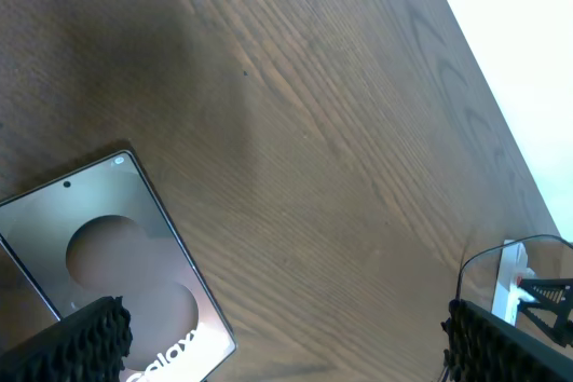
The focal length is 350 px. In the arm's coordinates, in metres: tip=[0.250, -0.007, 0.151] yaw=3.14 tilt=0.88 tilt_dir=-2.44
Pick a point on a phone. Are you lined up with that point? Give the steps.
Phone: at (84, 231)
Where the gripper would land if it went straight down: (115, 261)
Gap right in the image ≈ -0.019 m
Gap up in the image ≈ 0.019 m
Image right, in the arm's axes = (cos(yaw), sin(yaw)) = (cos(3.14), sin(3.14)) = (-1.000, 0.002)
Image up, in the arm's axes = (-sin(yaw), cos(yaw)) = (-0.002, -1.000)
Move = gap right · image right + gap up · image up = -0.019 · (-1.000, 0.002) + 0.019 · (-0.002, -1.000) = (0.019, -0.019) m
Target = tip + move = (0.250, -0.007) + (0.019, -0.019) = (0.269, -0.026) m
Length of the move = √(0.019² + (-0.019)²) = 0.027 m
Lined up (within 0.02 m)? 0.027 ≥ 0.02, so no
